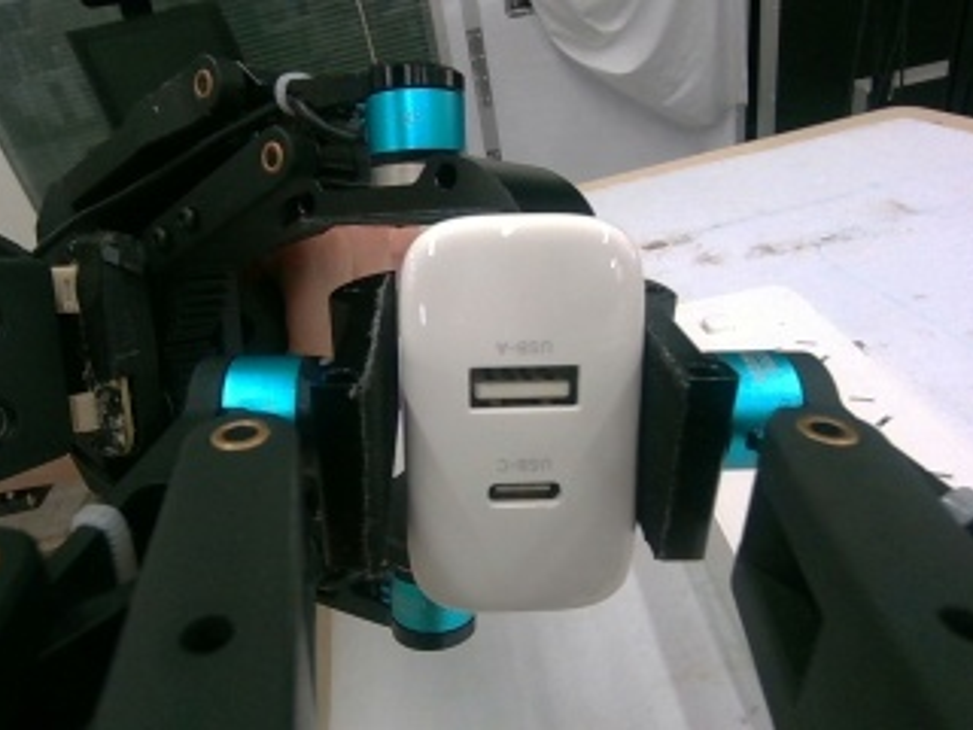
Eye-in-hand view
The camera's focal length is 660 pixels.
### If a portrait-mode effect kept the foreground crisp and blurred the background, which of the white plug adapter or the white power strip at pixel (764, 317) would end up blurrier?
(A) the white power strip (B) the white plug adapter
A

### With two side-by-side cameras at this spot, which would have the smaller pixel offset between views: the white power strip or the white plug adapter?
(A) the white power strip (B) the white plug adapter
A

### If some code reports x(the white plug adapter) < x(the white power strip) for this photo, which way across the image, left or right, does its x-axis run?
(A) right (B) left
A

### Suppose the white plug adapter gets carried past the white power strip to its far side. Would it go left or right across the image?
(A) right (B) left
A

